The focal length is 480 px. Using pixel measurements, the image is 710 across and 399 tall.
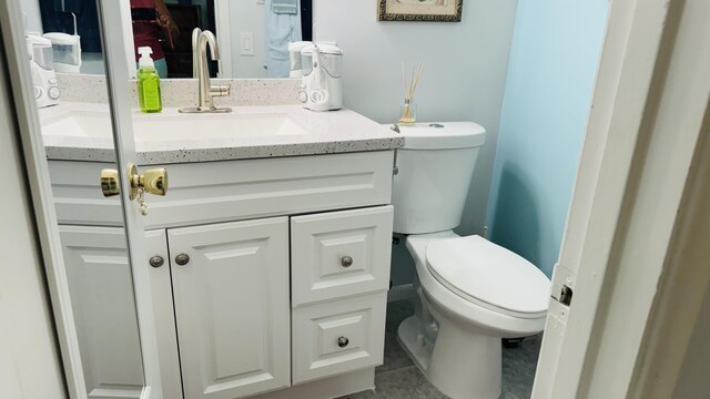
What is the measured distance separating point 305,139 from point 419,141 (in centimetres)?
50

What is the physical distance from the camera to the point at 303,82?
1640mm

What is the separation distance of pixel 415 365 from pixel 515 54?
1.27m

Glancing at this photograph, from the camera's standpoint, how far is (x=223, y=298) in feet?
4.20

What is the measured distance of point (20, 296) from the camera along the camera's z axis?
1.52 feet

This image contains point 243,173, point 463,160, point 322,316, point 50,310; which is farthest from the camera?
point 463,160

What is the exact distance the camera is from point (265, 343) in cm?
138

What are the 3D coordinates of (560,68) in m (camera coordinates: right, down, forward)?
(0.72, -0.46, 1.69)

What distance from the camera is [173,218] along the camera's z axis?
1.17m

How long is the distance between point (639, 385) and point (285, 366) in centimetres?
114

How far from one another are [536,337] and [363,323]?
0.89 metres

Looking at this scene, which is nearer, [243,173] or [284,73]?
[243,173]

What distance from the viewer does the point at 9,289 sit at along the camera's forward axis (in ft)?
1.47

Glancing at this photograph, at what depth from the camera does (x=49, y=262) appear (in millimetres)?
499

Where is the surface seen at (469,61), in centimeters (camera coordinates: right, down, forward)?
(46, -55, 192)

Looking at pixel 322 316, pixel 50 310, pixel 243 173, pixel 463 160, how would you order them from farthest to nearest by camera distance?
1. pixel 463 160
2. pixel 322 316
3. pixel 243 173
4. pixel 50 310

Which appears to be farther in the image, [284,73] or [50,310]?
[284,73]

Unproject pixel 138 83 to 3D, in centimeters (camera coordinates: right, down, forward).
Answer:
(-67, -36, 149)

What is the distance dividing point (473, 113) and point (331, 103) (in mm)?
675

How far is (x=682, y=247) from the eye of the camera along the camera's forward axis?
0.40 meters

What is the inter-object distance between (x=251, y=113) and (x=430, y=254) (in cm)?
74

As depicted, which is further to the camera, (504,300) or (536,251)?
(536,251)

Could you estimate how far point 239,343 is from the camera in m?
1.34
